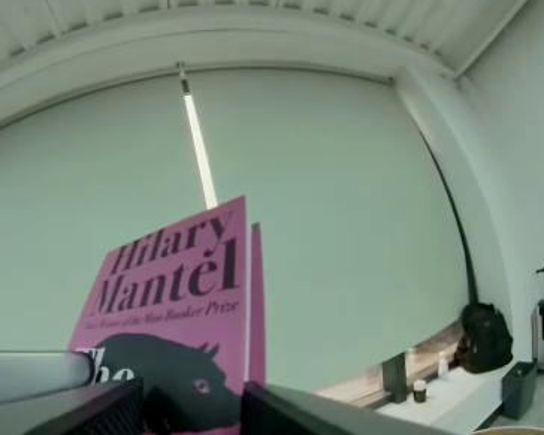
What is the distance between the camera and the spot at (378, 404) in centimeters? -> 98.1 cm
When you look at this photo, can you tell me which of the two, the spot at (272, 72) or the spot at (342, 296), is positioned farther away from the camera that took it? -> the spot at (272, 72)
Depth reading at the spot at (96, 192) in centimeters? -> 87.8 cm
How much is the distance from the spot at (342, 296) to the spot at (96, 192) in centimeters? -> 126.9 cm
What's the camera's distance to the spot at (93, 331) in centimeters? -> 10.5 cm
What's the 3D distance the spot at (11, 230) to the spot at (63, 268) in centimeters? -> 43.5 cm
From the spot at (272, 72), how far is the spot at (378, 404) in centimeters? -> 212.1 cm
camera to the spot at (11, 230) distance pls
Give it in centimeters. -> 65.9 cm
